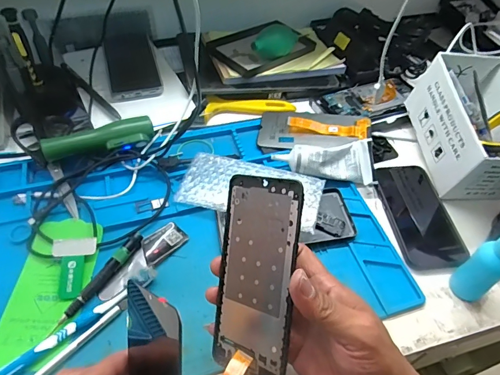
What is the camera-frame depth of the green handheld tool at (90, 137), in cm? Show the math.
Edges: (41, 152), (153, 126)
Physical size across the view ≈ 15.1 cm
Size in the image = sqrt((153 - 41)^2 + (152 - 126)^2) = 115 px
Focal length ≈ 380 px
Depth = focal length * physical size / size in the image = 380 * 15.1 / 115 = 49.9 cm
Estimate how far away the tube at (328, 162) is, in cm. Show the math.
Edges: (271, 158), (369, 150)
Physical size across the view ≈ 13.0 cm
Size in the image = sqrt((369 - 271)^2 + (158 - 150)^2) = 98 px
Depth = focal length * physical size / size in the image = 380 * 13.0 / 98 = 50.4 cm
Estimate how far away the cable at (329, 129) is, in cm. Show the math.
Edges: (287, 125), (370, 127)
Physical size across the view ≈ 11.9 cm
Size in the image = sqrt((370 - 287)^2 + (127 - 125)^2) = 83 px
Depth = focal length * physical size / size in the image = 380 * 11.9 / 83 = 54.5 cm
